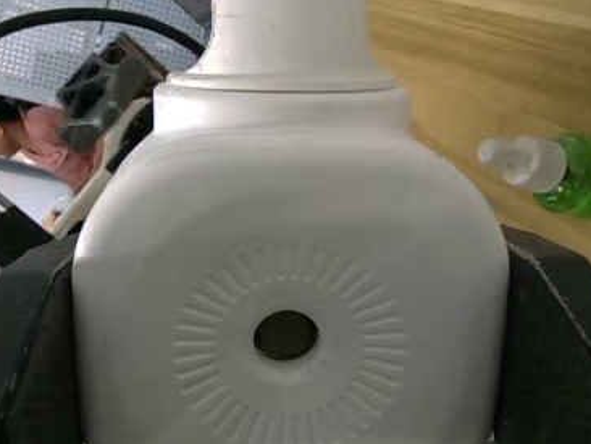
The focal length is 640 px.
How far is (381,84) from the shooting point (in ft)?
0.276

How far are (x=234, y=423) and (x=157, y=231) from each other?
0.028 meters

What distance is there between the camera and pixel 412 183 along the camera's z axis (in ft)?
0.257

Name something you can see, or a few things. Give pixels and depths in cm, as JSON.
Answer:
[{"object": "heater", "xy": [291, 325], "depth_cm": 8.5}]

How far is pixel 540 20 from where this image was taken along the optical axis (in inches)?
16.19

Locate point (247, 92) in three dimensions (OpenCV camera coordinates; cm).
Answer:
(-0.6, -1.6, 8.0)

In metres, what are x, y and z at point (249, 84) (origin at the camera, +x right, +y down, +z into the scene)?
(-0.006, -0.017, 0.080)

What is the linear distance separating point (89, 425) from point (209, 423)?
1.6 centimetres

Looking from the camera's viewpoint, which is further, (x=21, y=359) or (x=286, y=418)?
(x=286, y=418)

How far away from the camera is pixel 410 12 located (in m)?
0.553

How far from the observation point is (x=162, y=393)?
0.081 metres

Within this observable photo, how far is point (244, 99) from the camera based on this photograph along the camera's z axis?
80 mm

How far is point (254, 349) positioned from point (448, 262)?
0.088 ft

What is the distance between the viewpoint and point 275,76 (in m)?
0.080

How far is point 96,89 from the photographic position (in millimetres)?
258

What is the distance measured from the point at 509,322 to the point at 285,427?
0.033 m
